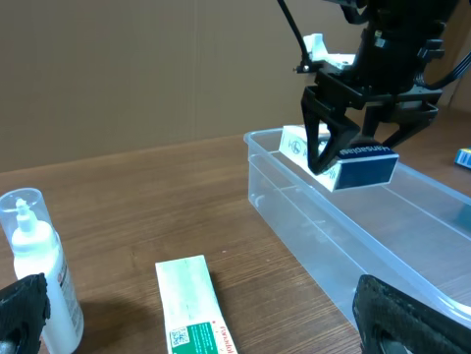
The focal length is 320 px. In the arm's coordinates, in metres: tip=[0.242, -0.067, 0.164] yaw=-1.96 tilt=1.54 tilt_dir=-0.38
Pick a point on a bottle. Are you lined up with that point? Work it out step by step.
Bottle: pixel (20, 206)
Where the gripper would land if lowered straight down: below the picture
Gap right in the picture ≈ -0.121 m
Gap up in the picture ≈ 0.107 m
Picture right, in the arm's axes = (cos(yaw), sin(yaw)) = (cos(-1.96), sin(-1.96)) = (-0.379, -0.925)
Picture up, in the arm's axes = (-sin(yaw), cos(yaw)) = (0.925, -0.379)
Move = gap right · picture right + gap up · picture up = -0.121 · (-0.379, -0.925) + 0.107 · (0.925, -0.379) = (0.145, 0.071) m
New position = tip + move = (0.242, -0.067) + (0.145, 0.071) = (0.387, 0.004) m
Length of the move = √(0.145² + 0.071²) = 0.161 m
Lined up (within 0.02 m)? 0.161 ≥ 0.02, so no
